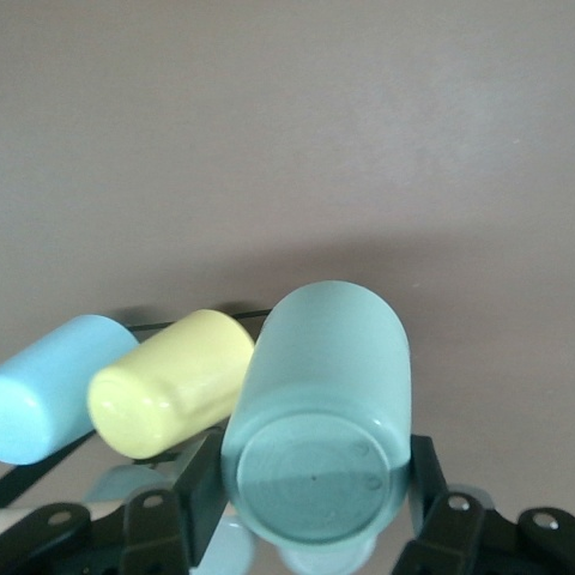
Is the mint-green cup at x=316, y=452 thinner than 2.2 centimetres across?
no
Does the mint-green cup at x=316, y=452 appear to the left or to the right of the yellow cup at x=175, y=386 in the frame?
right
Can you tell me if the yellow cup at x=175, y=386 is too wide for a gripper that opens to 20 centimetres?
no
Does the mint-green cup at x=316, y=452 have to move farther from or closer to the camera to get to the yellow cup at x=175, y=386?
farther
